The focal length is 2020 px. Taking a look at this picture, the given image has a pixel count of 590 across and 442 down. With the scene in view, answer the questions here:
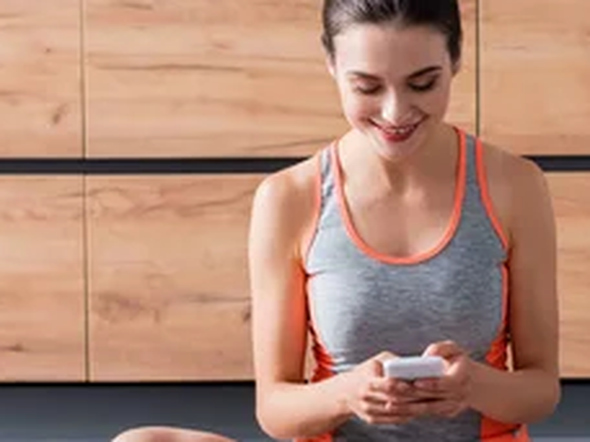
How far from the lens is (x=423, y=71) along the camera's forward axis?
2.10 m

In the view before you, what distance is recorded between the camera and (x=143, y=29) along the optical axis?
3.42 meters

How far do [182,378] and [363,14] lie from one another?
146 cm

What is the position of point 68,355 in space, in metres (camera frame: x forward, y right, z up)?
(3.47, -0.38, -0.23)

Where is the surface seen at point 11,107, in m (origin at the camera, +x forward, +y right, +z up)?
(3.45, -0.48, 0.19)

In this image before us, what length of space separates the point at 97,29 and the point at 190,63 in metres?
0.17

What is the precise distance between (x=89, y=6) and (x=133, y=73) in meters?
0.13

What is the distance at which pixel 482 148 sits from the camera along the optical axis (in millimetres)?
2326

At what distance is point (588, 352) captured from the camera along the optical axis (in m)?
3.40

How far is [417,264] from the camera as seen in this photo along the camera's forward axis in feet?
7.35

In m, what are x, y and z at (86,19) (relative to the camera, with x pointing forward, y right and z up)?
(3.43, -0.35, 0.34)

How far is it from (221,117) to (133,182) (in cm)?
18

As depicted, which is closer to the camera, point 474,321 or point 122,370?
point 474,321

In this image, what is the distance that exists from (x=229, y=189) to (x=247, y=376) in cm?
32

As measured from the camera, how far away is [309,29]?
340 centimetres

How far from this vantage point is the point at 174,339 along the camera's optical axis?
3.45 metres

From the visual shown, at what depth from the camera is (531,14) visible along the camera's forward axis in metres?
3.38

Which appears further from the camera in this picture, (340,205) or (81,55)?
(81,55)

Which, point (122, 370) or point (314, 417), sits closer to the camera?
point (314, 417)

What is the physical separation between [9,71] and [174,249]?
16.1 inches

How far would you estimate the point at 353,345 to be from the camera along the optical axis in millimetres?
2238
